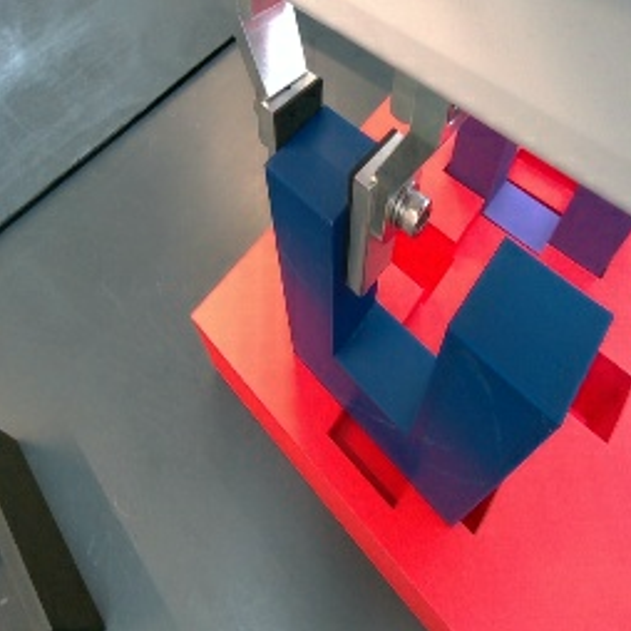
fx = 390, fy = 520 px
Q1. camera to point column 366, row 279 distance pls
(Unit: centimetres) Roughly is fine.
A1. 14 centimetres or so.

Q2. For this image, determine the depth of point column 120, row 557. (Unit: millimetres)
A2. I'd estimate 224 millimetres.

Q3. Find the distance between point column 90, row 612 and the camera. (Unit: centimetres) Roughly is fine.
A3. 21 centimetres from the camera.

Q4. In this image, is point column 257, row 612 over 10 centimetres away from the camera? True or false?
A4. true

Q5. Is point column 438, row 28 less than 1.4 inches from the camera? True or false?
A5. false

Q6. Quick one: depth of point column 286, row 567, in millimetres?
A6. I'd estimate 218 millimetres.

